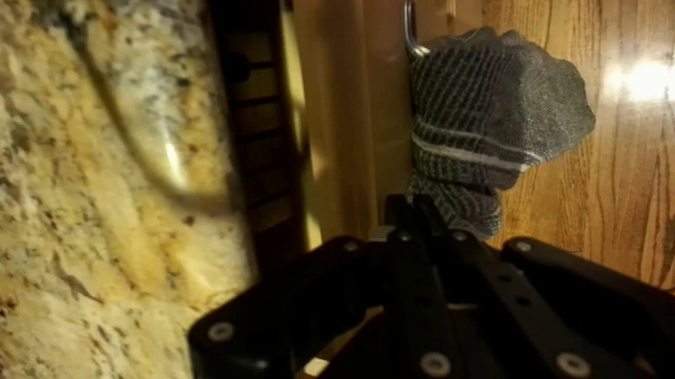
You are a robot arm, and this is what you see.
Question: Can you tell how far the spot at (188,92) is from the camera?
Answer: Around 11.9 cm.

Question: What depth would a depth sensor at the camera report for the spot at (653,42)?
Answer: 77.9 cm.

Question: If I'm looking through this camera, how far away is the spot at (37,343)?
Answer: The spot at (37,343) sits about 20.6 cm away.

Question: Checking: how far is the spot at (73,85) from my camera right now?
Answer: Around 12.5 cm.

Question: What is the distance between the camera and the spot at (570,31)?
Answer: 83.5 cm from the camera.

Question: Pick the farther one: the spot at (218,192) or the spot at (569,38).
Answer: The spot at (569,38), it's more distant.

